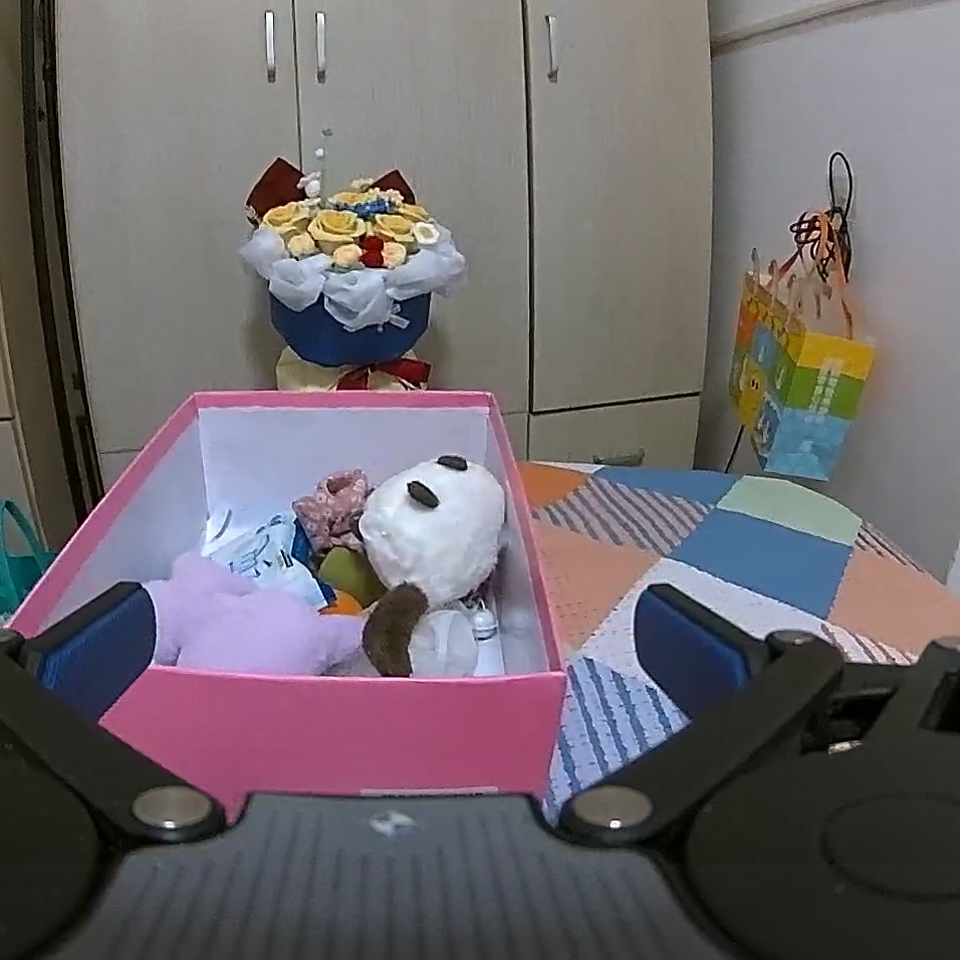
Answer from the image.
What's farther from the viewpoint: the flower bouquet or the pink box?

the flower bouquet

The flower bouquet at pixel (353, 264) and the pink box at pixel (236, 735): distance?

650 mm

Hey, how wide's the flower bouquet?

255 mm

